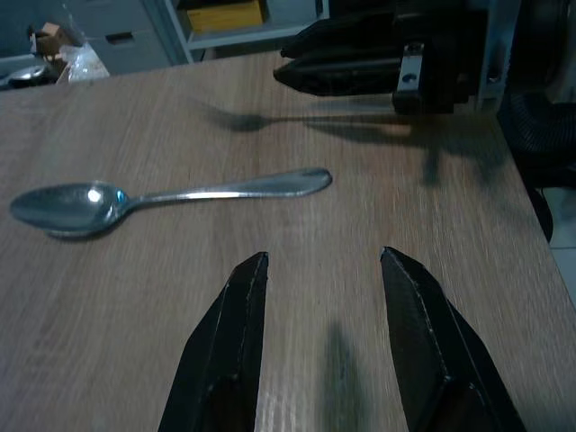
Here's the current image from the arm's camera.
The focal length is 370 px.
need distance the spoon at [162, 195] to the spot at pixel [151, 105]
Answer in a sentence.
distance from the spoon at [162, 195] to the spot at pixel [151, 105] is roughly 9.9 centimetres
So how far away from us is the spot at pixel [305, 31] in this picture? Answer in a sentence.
Looking through the camera, the spot at pixel [305, 31] is about 22.8 centimetres away.
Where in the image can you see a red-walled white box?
No red-walled white box in view, so I can't say.
